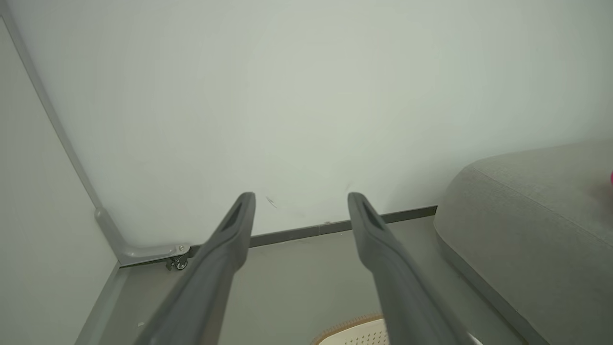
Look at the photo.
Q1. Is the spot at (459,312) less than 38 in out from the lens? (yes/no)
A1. yes

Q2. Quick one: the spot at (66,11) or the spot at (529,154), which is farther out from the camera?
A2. spot at (529,154)

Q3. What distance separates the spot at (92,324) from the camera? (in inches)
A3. 22.6

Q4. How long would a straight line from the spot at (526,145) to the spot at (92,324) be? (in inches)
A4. 61.4

